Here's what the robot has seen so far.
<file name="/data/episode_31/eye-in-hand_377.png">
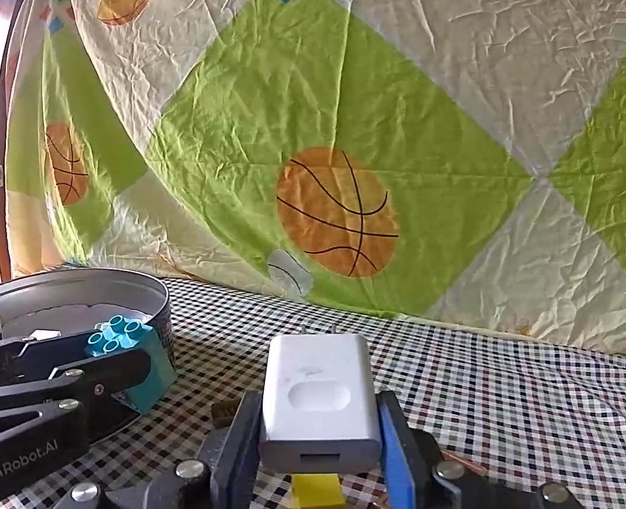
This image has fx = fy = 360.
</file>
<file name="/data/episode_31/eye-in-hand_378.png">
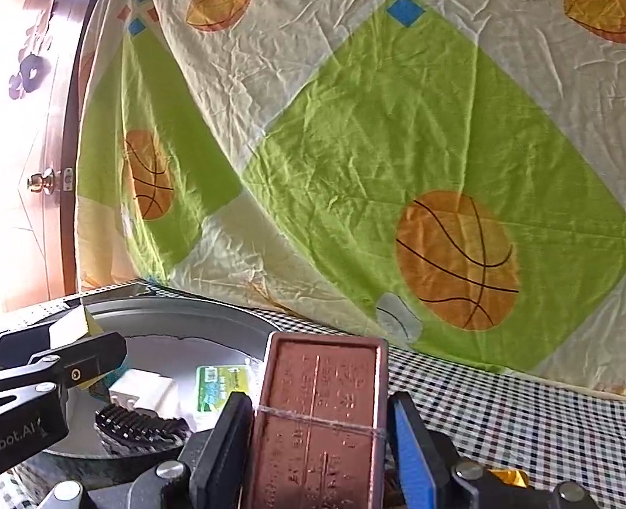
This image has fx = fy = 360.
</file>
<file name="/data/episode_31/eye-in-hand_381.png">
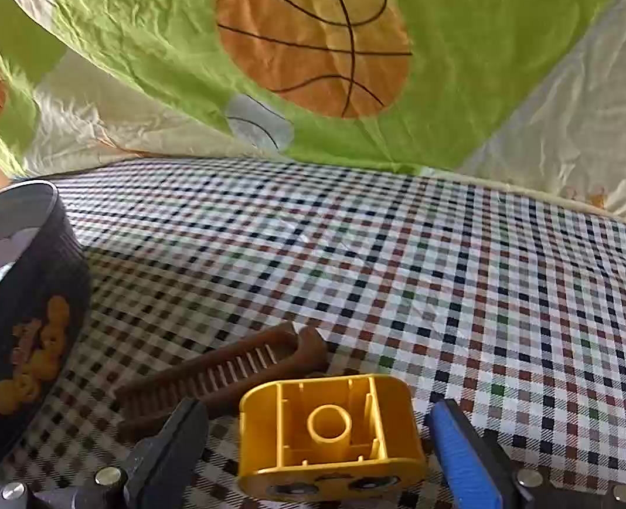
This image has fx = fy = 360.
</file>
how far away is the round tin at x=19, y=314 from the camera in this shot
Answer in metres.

0.132

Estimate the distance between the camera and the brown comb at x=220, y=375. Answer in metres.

0.145

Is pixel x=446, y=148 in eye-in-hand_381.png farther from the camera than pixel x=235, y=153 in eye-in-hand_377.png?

No

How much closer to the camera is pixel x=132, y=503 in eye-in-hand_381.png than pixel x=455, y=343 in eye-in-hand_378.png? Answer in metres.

0.363

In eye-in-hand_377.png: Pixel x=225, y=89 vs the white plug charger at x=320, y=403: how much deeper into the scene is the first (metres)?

0.327

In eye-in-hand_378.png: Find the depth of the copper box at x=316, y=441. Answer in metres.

0.096

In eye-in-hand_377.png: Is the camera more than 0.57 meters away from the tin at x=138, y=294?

No

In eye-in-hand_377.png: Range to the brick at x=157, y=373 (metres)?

0.167

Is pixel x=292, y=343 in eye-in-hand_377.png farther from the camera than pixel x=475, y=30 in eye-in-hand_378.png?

No

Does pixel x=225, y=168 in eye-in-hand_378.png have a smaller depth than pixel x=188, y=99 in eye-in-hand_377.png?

No

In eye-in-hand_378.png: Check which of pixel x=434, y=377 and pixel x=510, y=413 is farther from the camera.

pixel x=434, y=377

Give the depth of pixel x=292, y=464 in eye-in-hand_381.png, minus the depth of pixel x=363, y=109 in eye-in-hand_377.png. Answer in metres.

-0.307

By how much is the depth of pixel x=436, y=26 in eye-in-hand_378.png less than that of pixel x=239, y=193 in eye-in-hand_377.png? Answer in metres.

0.113

